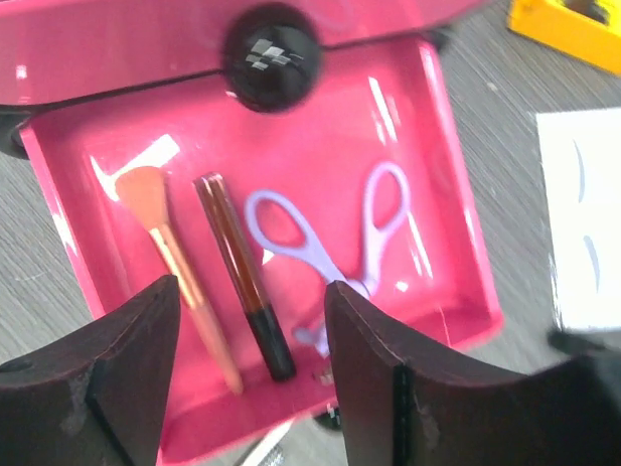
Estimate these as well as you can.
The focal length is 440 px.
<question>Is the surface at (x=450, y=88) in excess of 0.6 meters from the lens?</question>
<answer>No.</answer>
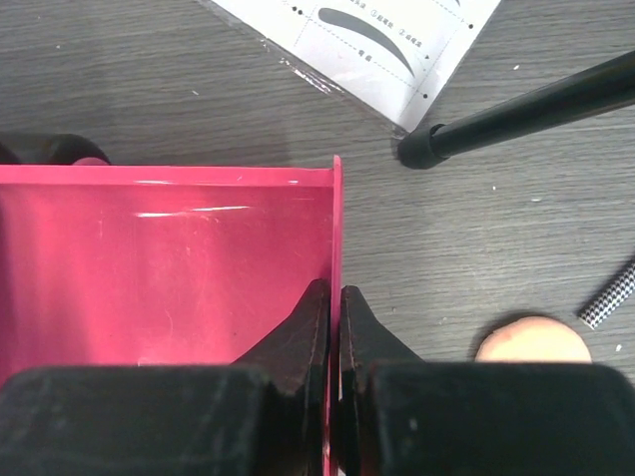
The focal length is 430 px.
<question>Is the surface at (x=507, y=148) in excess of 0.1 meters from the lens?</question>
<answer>Yes.</answer>
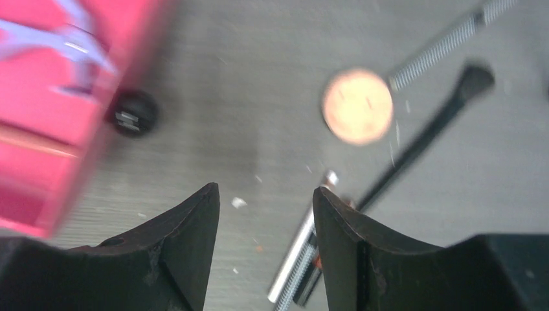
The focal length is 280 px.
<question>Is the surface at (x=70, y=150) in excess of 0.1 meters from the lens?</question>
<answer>Yes.</answer>
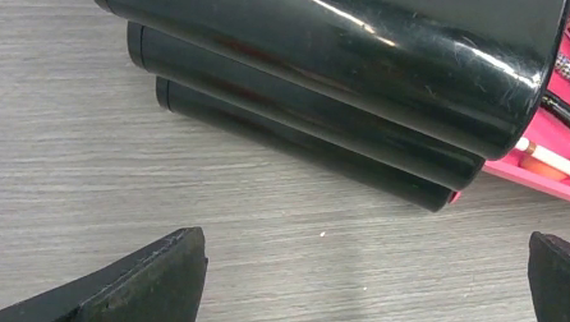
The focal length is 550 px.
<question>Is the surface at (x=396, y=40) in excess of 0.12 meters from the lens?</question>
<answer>Yes.</answer>
